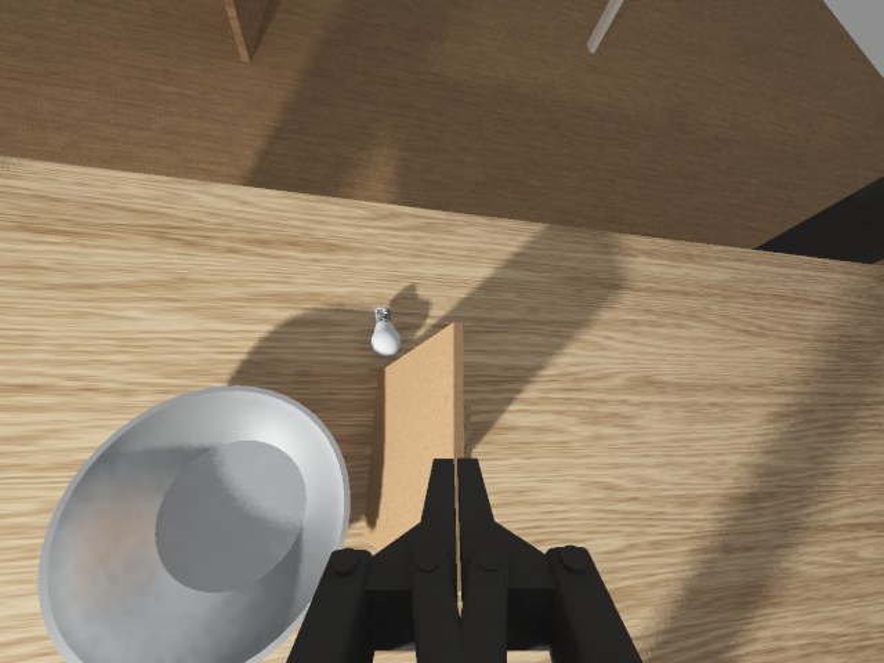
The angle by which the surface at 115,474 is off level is 57°.
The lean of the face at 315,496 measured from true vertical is 42°.
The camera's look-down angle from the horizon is 65°.
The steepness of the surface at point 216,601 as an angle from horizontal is 47°.
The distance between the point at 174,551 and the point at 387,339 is 23.6 cm.
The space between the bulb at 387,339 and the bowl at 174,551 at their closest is 9.1 cm.
